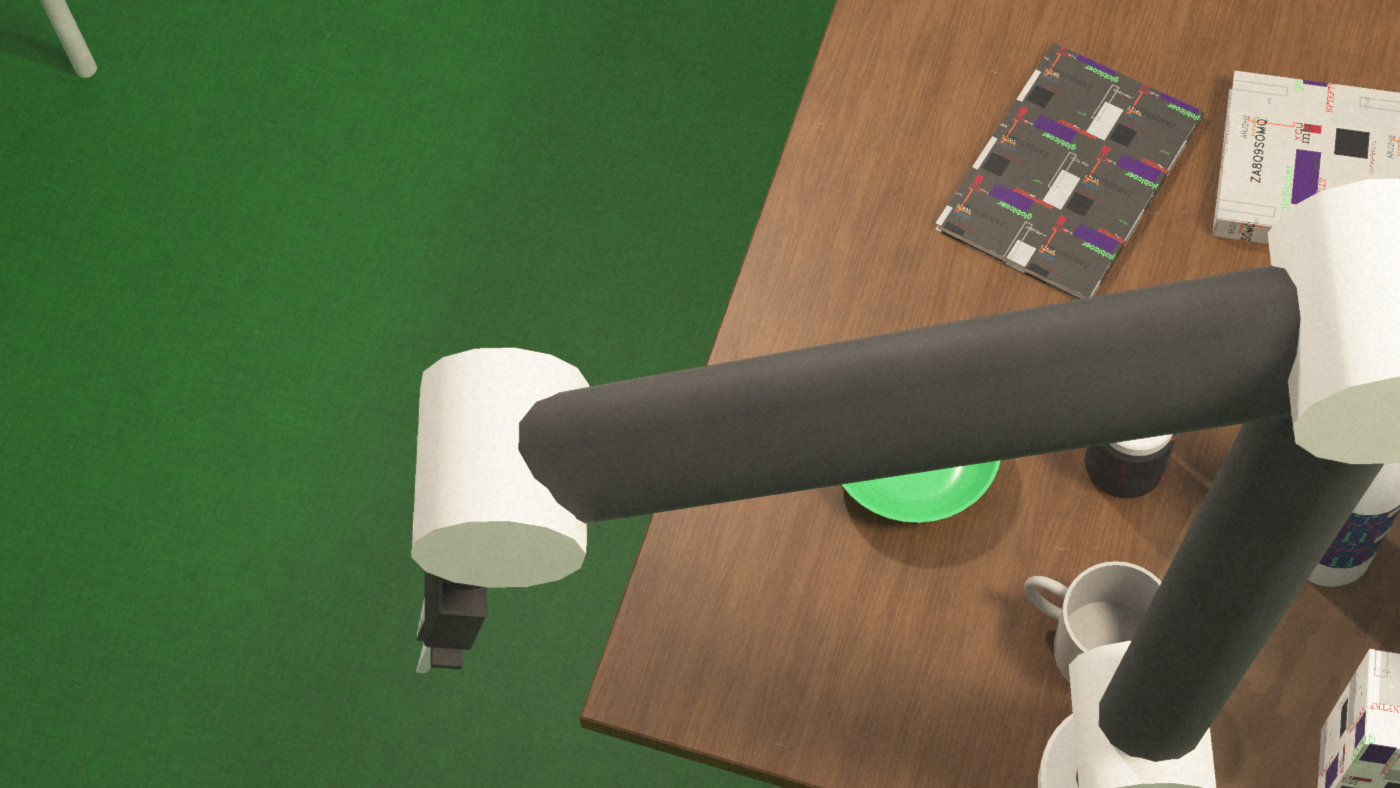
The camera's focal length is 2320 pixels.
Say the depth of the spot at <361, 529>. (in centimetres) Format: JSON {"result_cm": 276}
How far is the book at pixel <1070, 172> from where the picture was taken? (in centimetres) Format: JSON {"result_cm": 213}
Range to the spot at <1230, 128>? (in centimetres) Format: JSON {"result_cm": 212}
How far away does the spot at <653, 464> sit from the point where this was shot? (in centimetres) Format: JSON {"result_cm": 129}
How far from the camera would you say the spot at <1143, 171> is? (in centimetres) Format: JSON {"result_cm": 213}
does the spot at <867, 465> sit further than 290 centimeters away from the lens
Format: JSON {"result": false}
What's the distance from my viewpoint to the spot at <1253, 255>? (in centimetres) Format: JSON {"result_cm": 210}
